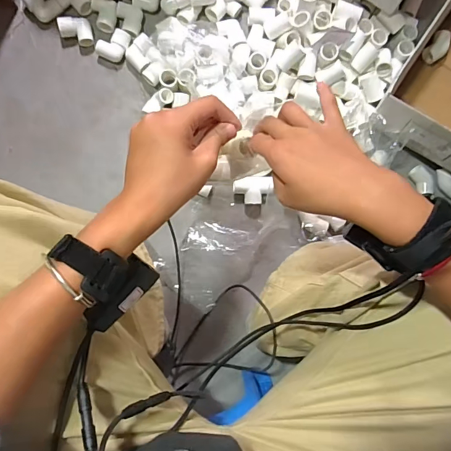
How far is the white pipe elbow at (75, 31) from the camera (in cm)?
70.6
